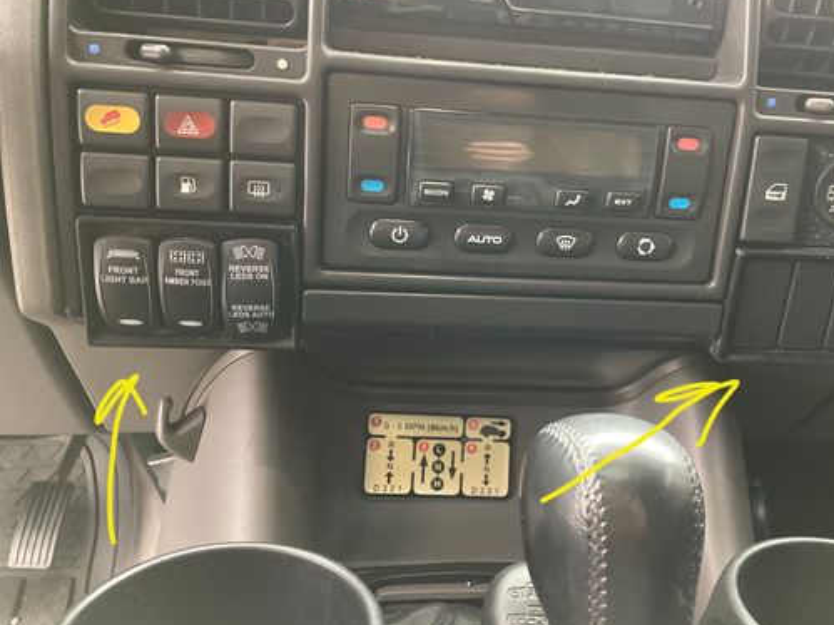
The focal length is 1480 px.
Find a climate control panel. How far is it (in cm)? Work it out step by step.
Position in the image: (520, 182)
Endpoints: (326, 172), (721, 189)
Apparent size = sqrt((721 - 326)^2 + (189 - 172)^2) = 395 px
Actual size ≈ 17.9 cm
Distance from the camera = focal length * actual size / apparent size = 1480 * 17.9 / 395 = 67.1 cm
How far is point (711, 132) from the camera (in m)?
0.681
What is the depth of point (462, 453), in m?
0.742
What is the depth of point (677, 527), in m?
0.492
